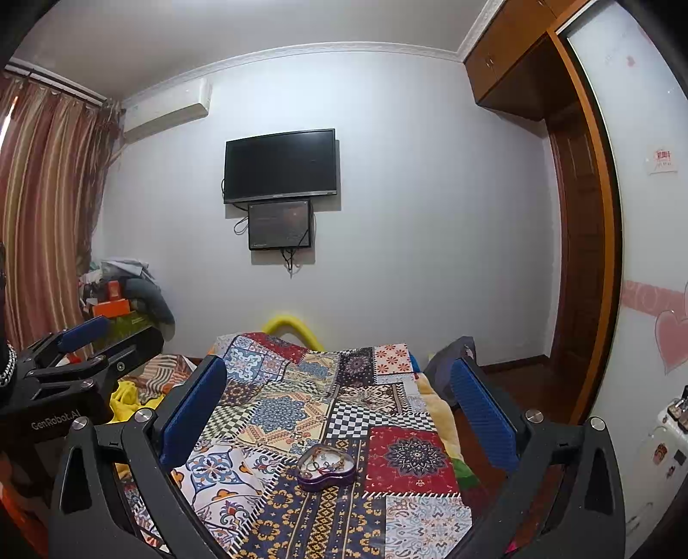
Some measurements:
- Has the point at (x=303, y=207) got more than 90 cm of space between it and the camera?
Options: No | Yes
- Yes
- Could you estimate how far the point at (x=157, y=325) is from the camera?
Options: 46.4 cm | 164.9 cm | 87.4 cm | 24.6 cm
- 164.9 cm
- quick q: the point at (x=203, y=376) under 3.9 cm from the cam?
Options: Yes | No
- No
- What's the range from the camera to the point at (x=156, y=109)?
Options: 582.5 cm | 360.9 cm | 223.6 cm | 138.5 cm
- 138.5 cm
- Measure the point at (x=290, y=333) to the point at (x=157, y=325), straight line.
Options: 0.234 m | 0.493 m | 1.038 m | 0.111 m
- 1.038 m
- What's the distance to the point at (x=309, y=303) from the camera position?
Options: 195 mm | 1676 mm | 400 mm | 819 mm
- 1676 mm
